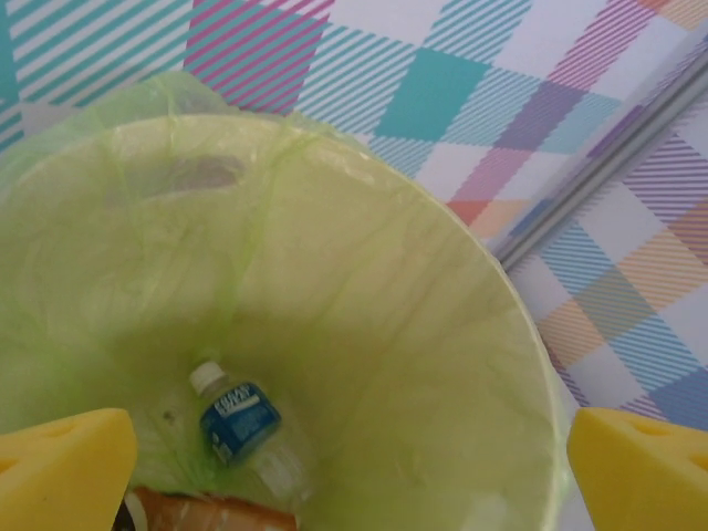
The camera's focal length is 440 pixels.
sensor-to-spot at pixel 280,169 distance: 28.5 cm
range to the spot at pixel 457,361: 28.2 cm
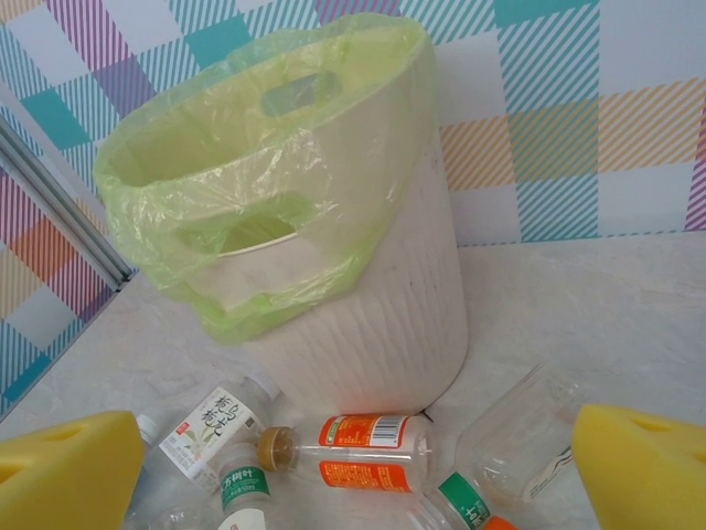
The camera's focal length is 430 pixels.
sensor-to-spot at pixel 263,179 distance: 22.9 cm
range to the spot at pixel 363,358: 34.7 cm
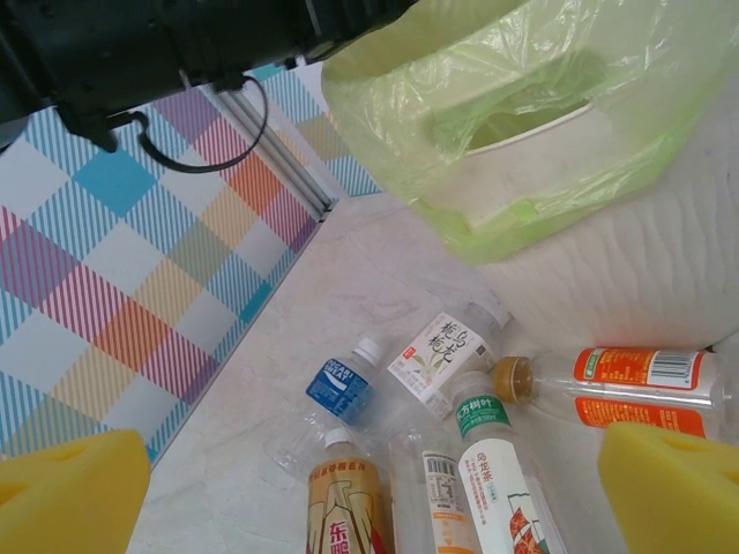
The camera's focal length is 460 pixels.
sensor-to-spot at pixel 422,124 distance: 21.9 cm
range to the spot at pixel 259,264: 87.7 cm
